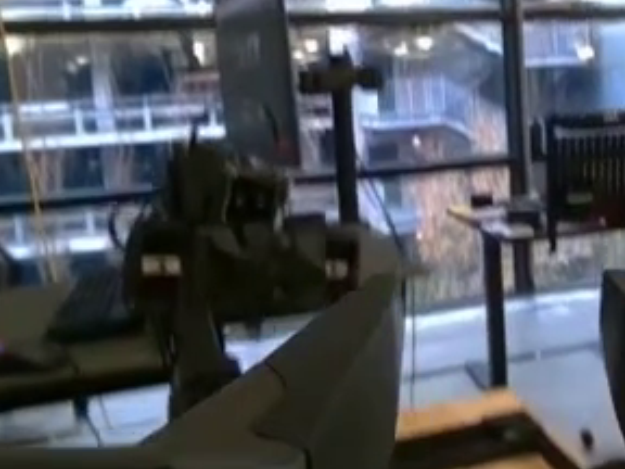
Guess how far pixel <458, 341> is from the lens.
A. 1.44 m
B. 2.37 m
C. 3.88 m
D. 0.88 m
C

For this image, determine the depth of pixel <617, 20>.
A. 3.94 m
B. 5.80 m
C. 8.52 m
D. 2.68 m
A

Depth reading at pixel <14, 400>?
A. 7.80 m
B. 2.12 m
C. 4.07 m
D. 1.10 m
D

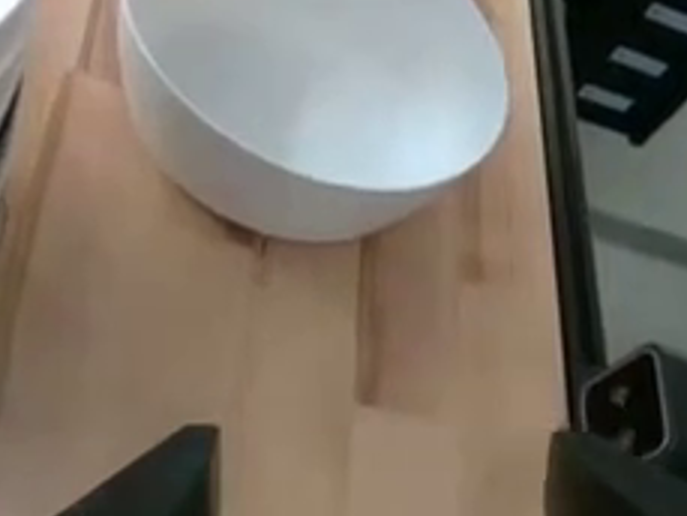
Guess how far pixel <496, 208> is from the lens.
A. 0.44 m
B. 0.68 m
A

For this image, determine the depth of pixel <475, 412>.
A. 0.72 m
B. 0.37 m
B

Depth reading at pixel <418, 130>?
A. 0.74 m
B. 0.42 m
B

